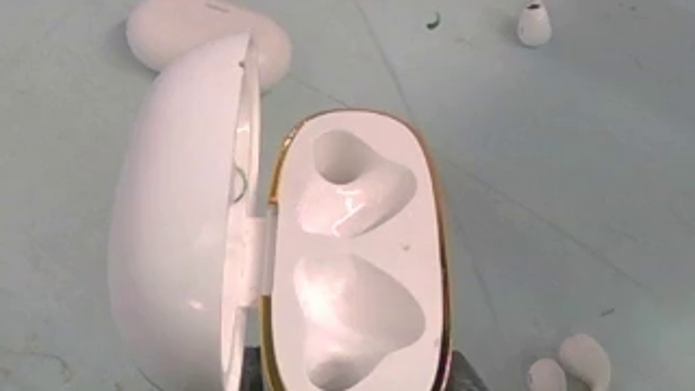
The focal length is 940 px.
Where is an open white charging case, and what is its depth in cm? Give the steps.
Location: (359, 311)
Edges: (121, 176), (447, 360)
Size in pixels = sqrt((447 - 121)^2 + (360 - 176)^2) = 374 px
Physical size: about 4.3 cm
Distance = focal length * physical size / size in pixels = 940 * 4.3 / 374 = 10.8 cm
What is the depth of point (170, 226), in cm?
9.9
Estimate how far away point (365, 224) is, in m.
0.123
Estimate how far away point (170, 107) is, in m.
0.108
